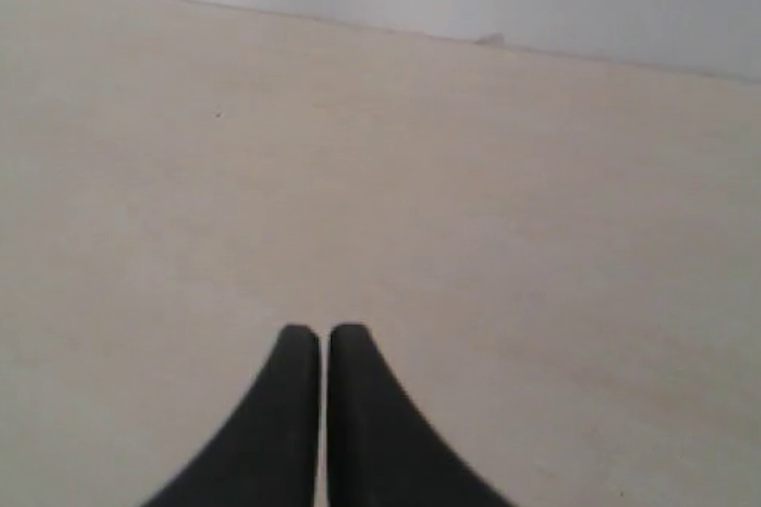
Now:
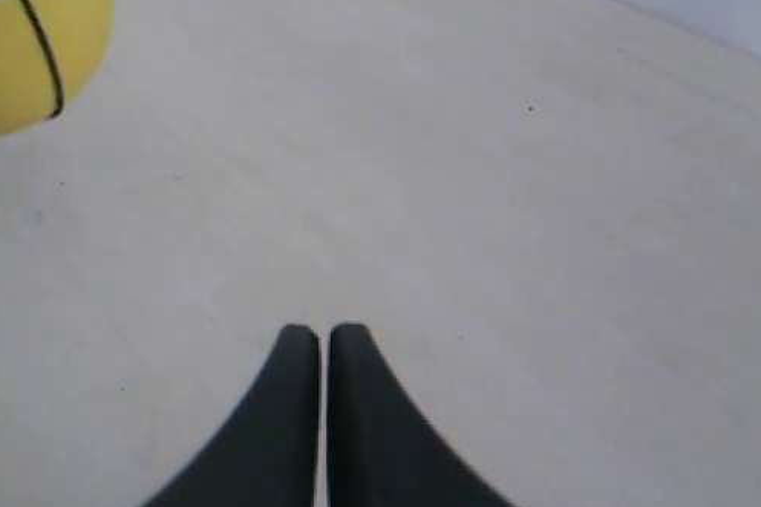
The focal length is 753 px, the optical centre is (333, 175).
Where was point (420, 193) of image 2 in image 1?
[139, 205]
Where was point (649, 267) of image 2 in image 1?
[316, 202]
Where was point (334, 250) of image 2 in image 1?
[75, 271]
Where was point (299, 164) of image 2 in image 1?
[32, 215]
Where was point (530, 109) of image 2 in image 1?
[218, 114]
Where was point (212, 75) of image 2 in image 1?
out of view
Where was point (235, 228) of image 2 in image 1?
out of view
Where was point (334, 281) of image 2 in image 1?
[79, 294]
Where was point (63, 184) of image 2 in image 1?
out of view
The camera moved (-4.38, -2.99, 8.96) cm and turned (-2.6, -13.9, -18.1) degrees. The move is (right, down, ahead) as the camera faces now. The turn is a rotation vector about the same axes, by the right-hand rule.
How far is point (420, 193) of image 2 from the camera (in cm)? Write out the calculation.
Same point in image 1: (139, 205)
Lens distortion: small
With the camera's turn undone = (139, 205) rotated by (2.6, 13.9, 18.1) degrees = (328, 139)
Parallax in x = 328 - 420 = -92 px
Pixels from centre = 328 - 333 = -5 px
Depth = (focal length * move right - pixels from centre * move ahead) / parallax = (753 * (-4.38) - (-5) * 8.96) / (-92) = (-3298.14 - (-44.8)) / (-92) = -3253.34 / (-92) = 35.4 cm
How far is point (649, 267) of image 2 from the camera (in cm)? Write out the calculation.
Same point in image 1: (316, 202)
Lens distortion: small
With the camera's turn undone = (316, 202) rotated by (2.6, 13.9, 18.1) degrees = (496, 191)
Parallax in x = 496 - 649 = -153 px
Pixels from centre = 496 - 333 = 163 px
Depth = (focal length * move right - pixels from centre * move ahead) / parallax = (753 * (-4.38) - 163 * 8.96) / (-153) = (-3298.14 - 1460.48) / (-153) = -4758.62 / (-153) = 31.1 cm
